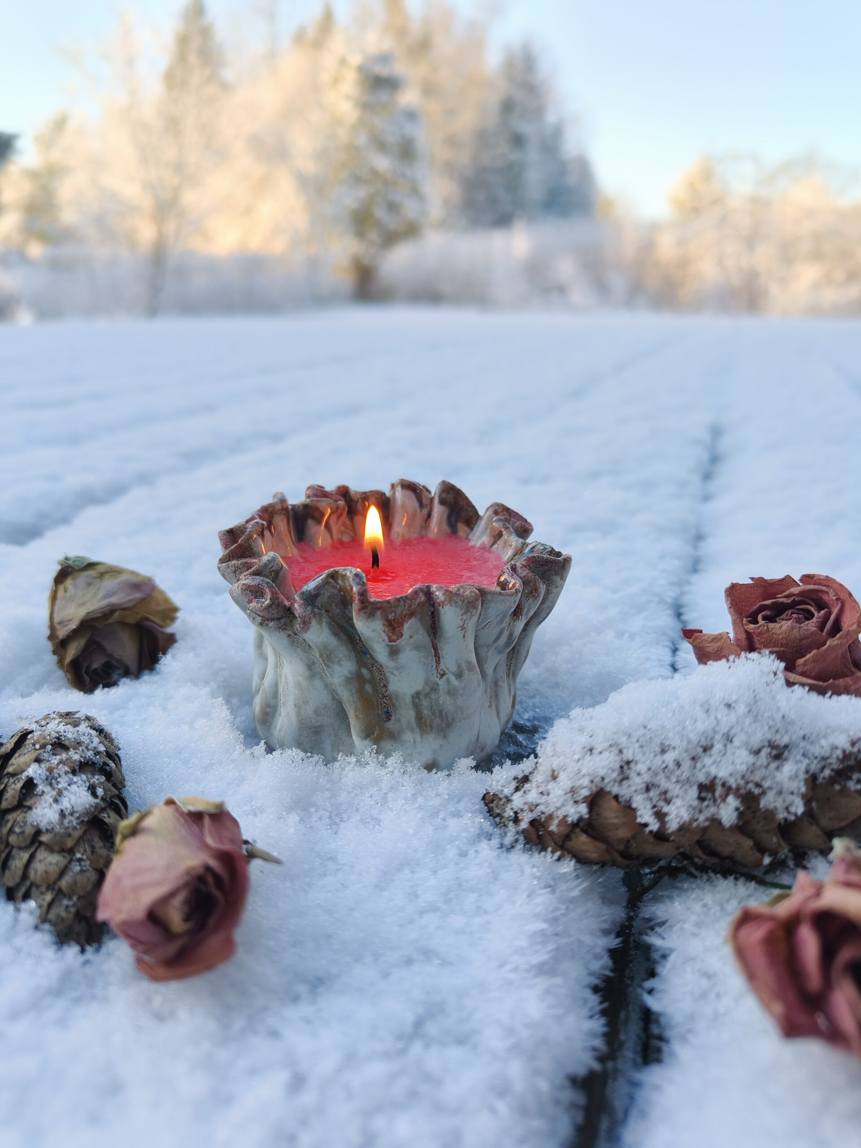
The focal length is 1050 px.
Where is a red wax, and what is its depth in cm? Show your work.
Pixel: (401, 563)
Opposite edges: (284, 560), (504, 563)
Span in the image = sqrt((504 - 284)^2 + (563 - 560)^2) = 220 px
True span ≈ 7.1 cm
Depth = focal length * true span / span in the image = 1050 * 7.1 / 220 = 33.9 cm
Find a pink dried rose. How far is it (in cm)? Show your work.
Pixel: (179, 886)
Opposite edges: (161, 978), (195, 797)
Span in the image = sqrt((195 - 161)^2 + (978 - 797)^2) = 184 px
True span ≈ 4.0 cm
Depth = focal length * true span / span in the image = 1050 * 4.0 / 184 = 22.8 cm
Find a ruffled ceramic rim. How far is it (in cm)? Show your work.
Pixel: (349, 520)
Opposite edges: (222, 554), (566, 554)
Span in the image = 566 - 222 = 344 px
True span ≈ 10.9 cm
Depth = focal length * true span / span in the image = 1050 * 10.9 / 344 = 33.3 cm
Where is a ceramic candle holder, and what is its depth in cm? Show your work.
Pixel: (387, 644)
Opposite edges: (239, 606), (532, 637)
Span in the image = sqrt((532 - 239)^2 + (637 - 606)^2) = 295 px
True span ≈ 8.3 cm
Depth = focal length * true span / span in the image = 1050 * 8.3 / 295 = 29.5 cm
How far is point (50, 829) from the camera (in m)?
0.259
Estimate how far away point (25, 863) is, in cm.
26.0
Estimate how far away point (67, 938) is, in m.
0.250
